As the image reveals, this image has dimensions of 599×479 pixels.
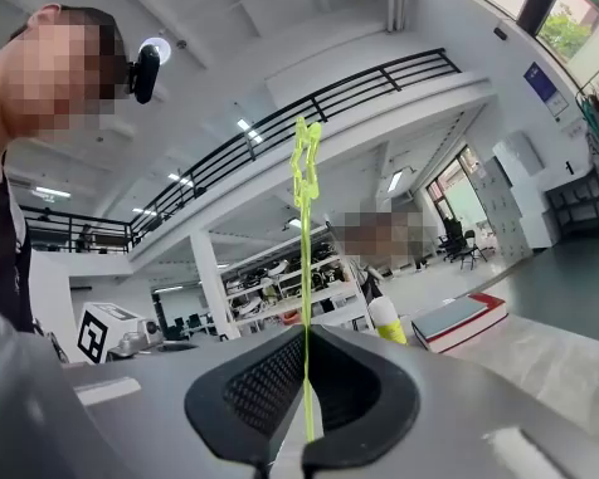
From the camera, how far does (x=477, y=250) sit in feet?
12.01

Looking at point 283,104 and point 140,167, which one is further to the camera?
point 140,167

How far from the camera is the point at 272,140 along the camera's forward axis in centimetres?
306.9

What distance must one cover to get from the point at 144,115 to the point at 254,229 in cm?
462.0

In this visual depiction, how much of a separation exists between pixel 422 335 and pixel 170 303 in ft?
28.45

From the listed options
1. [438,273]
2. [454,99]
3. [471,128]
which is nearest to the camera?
[454,99]

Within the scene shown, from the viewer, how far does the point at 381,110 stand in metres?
2.12

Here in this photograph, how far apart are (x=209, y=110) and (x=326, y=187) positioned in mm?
3221

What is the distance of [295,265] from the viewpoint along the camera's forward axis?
8.980 feet

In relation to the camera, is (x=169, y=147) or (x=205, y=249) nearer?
(x=205, y=249)

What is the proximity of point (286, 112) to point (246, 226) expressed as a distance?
2.71 m

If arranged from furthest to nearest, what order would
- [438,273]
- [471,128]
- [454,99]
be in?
[438,273] > [471,128] > [454,99]

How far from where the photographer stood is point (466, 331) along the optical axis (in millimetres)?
402

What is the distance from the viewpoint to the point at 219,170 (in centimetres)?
325.4

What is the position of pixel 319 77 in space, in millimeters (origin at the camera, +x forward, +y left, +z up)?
(2907, -346, 3070)

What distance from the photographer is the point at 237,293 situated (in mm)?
2838

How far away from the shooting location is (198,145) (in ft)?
17.11

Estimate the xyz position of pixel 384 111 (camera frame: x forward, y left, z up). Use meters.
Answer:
(2.132, -1.143, 1.741)

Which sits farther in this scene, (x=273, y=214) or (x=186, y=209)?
(x=273, y=214)

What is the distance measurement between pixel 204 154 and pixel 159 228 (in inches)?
139.73

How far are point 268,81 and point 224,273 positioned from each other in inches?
154.46

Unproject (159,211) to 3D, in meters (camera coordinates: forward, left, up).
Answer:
(3.927, 3.334, 0.634)

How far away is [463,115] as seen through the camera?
2.47 m
